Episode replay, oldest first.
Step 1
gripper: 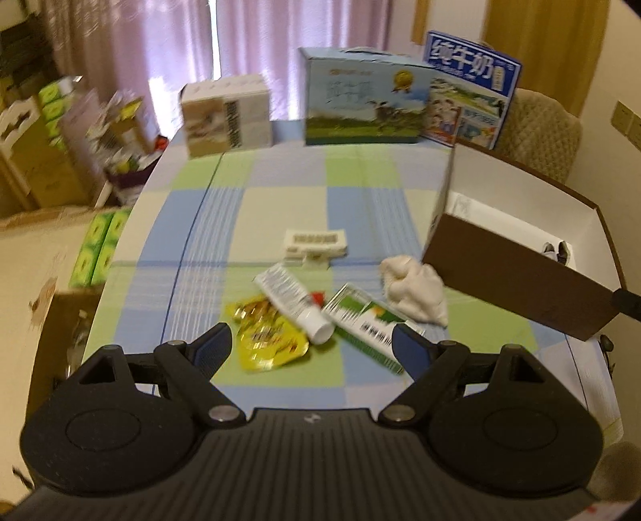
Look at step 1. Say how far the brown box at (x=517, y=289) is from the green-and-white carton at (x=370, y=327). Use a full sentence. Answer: The brown box at (x=517, y=289) and the green-and-white carton at (x=370, y=327) sit about 213 millimeters from each other.
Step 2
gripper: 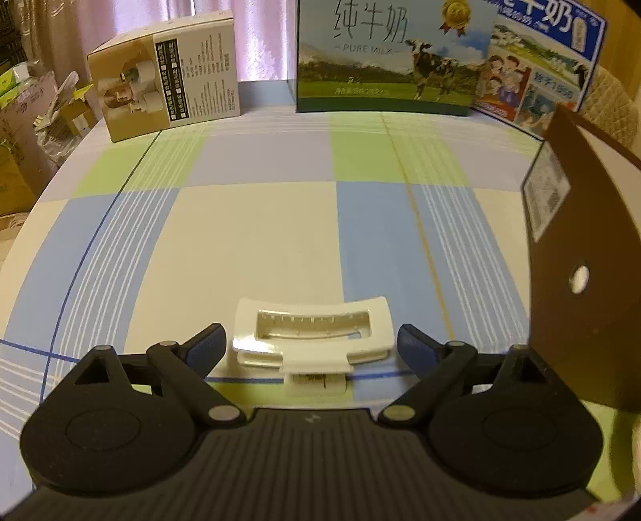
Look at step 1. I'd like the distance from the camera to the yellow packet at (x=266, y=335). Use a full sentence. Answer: The distance from the camera to the yellow packet at (x=266, y=335) is 326 millimeters.
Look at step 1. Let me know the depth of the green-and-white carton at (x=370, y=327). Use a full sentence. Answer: The range from the camera to the green-and-white carton at (x=370, y=327) is 321 millimeters.
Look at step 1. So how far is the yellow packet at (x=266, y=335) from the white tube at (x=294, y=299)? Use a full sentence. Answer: As the crow flies, the yellow packet at (x=266, y=335) to the white tube at (x=294, y=299) is 53 millimeters.
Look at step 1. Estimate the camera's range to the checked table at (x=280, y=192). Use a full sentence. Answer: Along the camera's viewing axis, the checked table at (x=280, y=192) is 511 millimeters out.
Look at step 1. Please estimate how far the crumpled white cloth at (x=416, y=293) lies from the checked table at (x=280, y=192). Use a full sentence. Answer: The segment joining the crumpled white cloth at (x=416, y=293) and the checked table at (x=280, y=192) has a length of 294 millimeters.
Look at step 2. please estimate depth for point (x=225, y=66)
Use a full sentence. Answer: The camera is separated from point (x=225, y=66) by 286 millimeters.
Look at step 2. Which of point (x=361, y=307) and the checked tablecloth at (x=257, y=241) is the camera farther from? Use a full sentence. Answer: When point (x=361, y=307) and the checked tablecloth at (x=257, y=241) are compared by camera distance, the farther is the checked tablecloth at (x=257, y=241).
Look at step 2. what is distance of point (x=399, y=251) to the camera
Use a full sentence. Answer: The distance between the lens and point (x=399, y=251) is 219 millimeters.
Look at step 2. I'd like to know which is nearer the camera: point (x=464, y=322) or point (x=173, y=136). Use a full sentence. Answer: When point (x=464, y=322) and point (x=173, y=136) are compared by distance to the camera, the closer is point (x=464, y=322).
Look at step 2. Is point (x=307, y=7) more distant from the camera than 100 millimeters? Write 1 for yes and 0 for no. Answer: 1
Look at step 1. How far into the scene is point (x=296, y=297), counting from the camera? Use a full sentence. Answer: Looking through the camera, point (x=296, y=297) is about 344 millimeters away.
